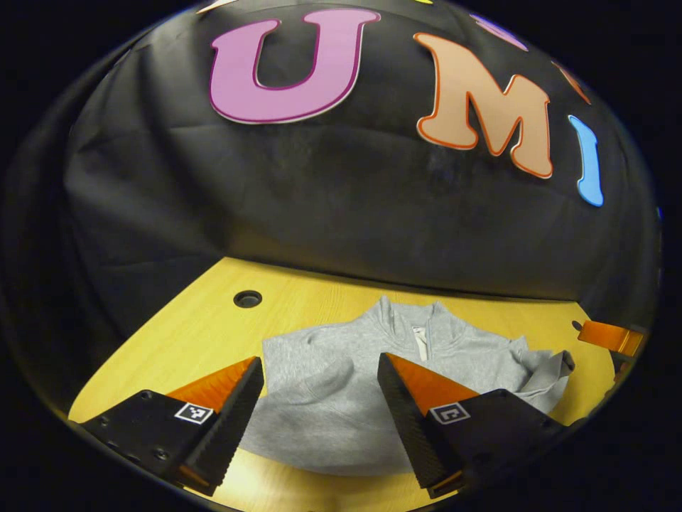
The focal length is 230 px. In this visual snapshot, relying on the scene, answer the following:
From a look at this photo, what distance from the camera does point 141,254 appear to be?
36.6 centimetres

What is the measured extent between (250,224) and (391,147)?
29.4 cm

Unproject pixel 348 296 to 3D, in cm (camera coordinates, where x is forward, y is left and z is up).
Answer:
(39.6, -1.4, -8.1)

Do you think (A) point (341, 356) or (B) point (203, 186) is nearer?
(A) point (341, 356)

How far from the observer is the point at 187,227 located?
0.403 m

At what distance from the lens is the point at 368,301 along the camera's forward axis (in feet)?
1.283

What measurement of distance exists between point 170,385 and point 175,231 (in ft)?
1.188

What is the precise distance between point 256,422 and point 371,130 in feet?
1.472

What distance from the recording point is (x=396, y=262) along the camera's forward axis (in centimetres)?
40.0

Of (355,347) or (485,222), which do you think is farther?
(485,222)

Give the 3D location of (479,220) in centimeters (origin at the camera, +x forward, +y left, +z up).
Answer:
(33.3, -23.7, 6.9)

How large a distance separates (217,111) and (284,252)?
342mm

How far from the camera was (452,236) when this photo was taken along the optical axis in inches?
14.05

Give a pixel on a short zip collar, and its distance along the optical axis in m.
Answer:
[442, 329], 0.301 m

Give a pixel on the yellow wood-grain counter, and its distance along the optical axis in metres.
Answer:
(203,334), 0.260 metres

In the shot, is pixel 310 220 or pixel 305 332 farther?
pixel 310 220

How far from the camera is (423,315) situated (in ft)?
1.127

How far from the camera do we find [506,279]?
38.0cm

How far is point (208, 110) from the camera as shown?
28.3cm
